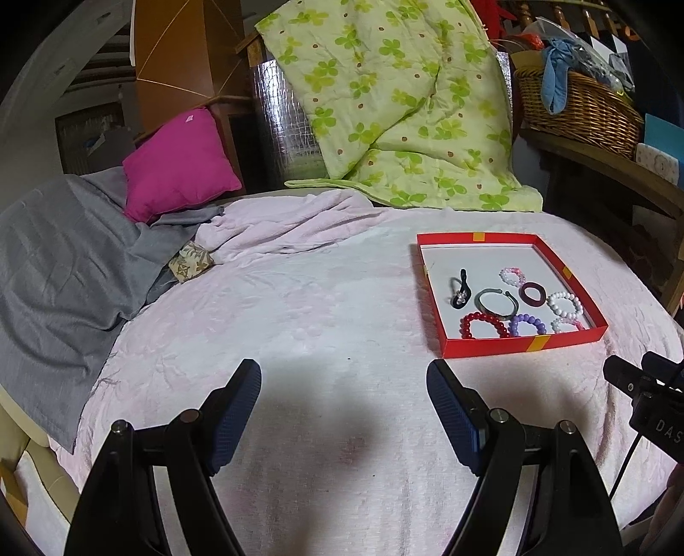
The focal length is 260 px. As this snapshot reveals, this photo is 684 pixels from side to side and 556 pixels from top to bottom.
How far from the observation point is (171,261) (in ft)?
1.774

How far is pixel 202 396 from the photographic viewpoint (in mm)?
277

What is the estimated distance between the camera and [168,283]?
53.6cm

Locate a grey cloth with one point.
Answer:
[64,265]

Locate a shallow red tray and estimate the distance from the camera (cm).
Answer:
(526,344), 24.8 cm

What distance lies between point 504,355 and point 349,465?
21.2 cm

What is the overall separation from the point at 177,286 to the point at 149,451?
0.592m

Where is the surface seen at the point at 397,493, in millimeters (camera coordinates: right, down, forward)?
(48, 172, 174)

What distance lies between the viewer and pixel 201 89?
612 mm

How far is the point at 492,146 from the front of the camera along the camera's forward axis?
2.348 feet

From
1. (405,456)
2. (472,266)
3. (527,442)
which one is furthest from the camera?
(472,266)

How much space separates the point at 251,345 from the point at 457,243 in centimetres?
40.2

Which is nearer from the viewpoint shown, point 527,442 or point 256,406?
point 527,442

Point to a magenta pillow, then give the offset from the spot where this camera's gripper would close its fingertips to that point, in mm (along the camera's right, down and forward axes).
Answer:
[175,165], offset (-498, -420, 474)

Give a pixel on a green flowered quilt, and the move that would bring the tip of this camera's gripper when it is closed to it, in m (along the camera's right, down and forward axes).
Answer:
[398, 107], offset (0.192, -0.666, 0.583)

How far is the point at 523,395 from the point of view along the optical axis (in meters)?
0.217

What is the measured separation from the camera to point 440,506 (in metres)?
0.156

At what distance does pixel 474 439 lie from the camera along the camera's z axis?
6.3 centimetres

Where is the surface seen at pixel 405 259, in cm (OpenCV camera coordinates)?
(11.4, -6.1, 45.9)

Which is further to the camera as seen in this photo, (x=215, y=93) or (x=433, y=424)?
(x=215, y=93)

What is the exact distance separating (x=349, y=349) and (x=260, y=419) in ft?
0.445
